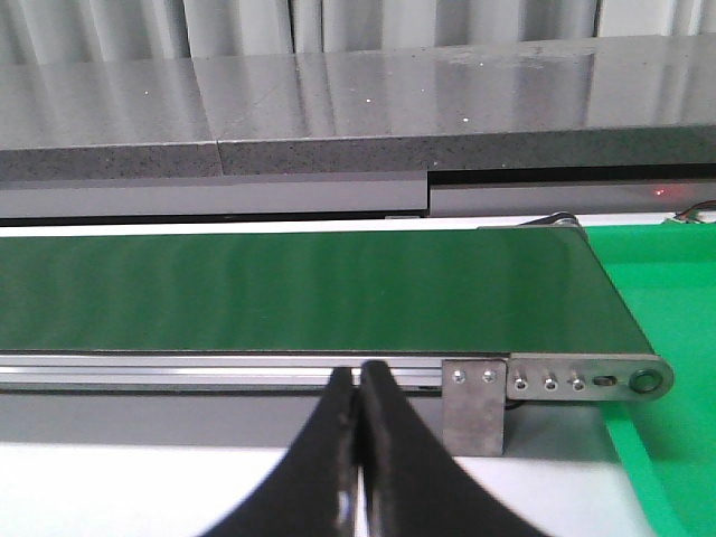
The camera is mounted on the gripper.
- the spot at pixel (422, 393) distance to camera (cm): 31.3
- direct distance the spot at pixel (188, 37)–the spot at pixel (312, 382) (cm): 103.3
- depth at the spot at pixel (405, 245) (cm): 40.3
- relative depth the spot at pixel (570, 123) wrt the spot at pixel (312, 382) (cm): 24.4
- greater camera distance (the spot at pixel (625, 263), the spot at pixel (401, 25)): spot at pixel (401, 25)
